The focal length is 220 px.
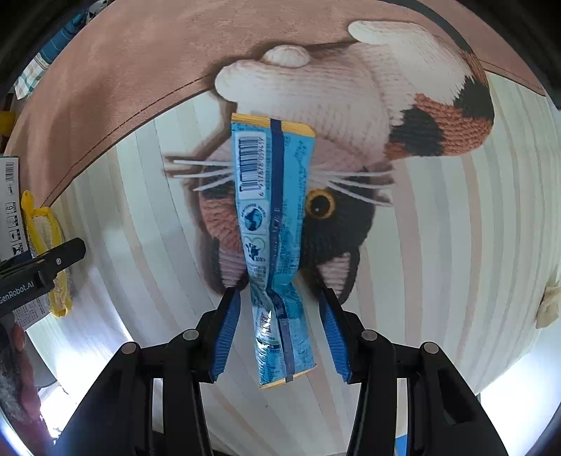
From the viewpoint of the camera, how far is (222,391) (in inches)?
6.53

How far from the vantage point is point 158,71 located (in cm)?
10.5

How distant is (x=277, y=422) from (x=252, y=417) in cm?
3.0

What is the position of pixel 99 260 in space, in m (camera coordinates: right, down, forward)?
(-0.151, 0.019, 0.136)

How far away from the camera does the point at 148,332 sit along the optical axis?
149mm

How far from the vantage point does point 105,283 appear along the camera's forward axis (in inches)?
5.56

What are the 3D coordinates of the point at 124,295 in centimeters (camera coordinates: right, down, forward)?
(-12.7, 4.8, 14.2)

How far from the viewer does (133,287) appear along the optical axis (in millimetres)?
140

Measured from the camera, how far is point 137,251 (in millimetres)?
133

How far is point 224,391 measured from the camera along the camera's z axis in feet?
0.544

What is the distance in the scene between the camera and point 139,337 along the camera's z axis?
15.2 centimetres

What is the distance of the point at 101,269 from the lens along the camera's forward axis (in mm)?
138

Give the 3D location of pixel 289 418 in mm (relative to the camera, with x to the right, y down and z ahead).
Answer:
(14, 198, 176)
